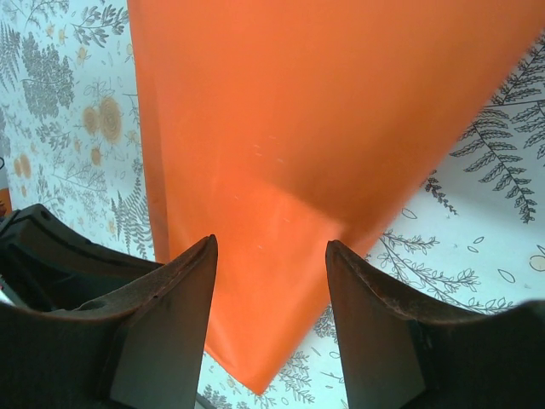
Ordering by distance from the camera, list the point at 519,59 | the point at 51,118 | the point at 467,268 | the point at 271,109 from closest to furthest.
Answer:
the point at 519,59
the point at 467,268
the point at 271,109
the point at 51,118

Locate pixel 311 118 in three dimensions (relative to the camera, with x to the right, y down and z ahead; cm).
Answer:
(2.0, -4.6, 18.0)

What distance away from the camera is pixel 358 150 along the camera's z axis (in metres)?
0.172

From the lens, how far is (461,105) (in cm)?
15.0

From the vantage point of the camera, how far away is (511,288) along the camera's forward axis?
0.154m

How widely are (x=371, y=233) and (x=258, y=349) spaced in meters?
0.114

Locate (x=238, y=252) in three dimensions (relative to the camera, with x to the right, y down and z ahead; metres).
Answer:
(-0.024, 0.032, 0.219)

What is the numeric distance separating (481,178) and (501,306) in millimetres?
62

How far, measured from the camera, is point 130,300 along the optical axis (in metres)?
0.079

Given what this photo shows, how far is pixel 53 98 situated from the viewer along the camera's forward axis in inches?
16.04

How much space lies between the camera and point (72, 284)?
20.0 centimetres

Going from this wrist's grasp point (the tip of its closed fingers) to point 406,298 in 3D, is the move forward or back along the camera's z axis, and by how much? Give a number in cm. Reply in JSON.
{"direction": "back", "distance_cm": 6.8}

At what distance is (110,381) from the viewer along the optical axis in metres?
0.059

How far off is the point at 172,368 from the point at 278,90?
0.484 ft

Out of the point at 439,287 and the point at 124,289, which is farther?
the point at 439,287

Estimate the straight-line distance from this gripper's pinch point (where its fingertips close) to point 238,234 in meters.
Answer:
0.071

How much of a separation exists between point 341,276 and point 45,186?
1.683 ft

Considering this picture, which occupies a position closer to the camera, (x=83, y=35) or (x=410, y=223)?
(x=410, y=223)

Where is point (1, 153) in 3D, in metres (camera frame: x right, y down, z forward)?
(-0.477, -0.086, 0.579)

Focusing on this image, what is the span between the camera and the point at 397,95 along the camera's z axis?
15.7 centimetres

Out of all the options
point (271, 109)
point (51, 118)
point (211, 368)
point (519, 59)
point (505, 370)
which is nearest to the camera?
point (505, 370)

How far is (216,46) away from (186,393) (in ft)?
0.594

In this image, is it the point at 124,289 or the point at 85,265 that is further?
the point at 85,265

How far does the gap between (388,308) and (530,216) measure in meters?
0.114

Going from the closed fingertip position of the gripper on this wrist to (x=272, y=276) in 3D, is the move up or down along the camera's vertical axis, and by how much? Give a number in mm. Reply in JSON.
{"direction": "down", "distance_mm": 27}

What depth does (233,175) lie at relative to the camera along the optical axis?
20.9cm

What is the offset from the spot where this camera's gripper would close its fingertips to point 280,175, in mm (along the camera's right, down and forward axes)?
(5, -35, 45)
